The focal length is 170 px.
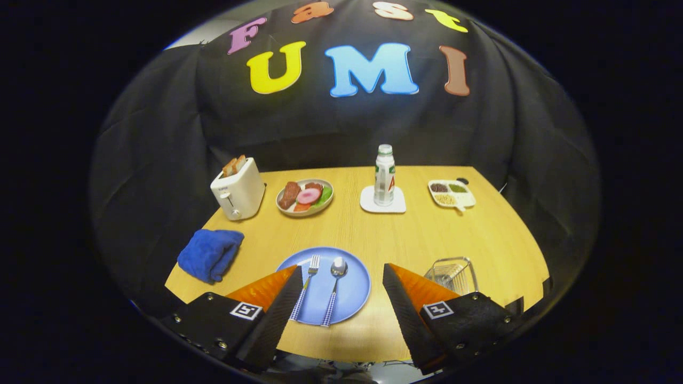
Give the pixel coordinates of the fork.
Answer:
(307, 286)

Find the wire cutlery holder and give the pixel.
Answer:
(453,272)

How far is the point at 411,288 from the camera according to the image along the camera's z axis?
9.9cm

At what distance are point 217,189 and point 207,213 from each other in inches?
24.76

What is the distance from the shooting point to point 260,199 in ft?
1.95

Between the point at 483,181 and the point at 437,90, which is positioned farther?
the point at 483,181

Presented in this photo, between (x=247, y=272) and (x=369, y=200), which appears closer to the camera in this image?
(x=247, y=272)

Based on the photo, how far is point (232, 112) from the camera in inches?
25.27

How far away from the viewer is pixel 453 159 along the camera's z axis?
68.5 centimetres

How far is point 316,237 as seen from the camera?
17.55 inches

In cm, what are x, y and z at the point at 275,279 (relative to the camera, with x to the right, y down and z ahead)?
(-5.3, 6.9, 11.2)

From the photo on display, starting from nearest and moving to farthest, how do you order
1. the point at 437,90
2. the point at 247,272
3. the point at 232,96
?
the point at 247,272 < the point at 437,90 < the point at 232,96

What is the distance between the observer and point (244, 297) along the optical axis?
7.8cm

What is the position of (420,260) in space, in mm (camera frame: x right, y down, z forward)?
(170, 158, 348)

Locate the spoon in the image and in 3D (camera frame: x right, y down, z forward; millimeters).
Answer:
(334, 288), at (-21, 201, 302)

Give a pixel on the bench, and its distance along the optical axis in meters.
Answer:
(426, 234), 0.414 meters

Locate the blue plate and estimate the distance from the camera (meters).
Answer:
(354, 277), 0.324 meters

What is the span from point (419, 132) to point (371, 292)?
0.68 meters

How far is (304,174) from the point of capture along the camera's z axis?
0.79m

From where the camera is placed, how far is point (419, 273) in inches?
12.50

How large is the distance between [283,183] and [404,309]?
2.438ft

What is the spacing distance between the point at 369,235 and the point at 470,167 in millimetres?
678
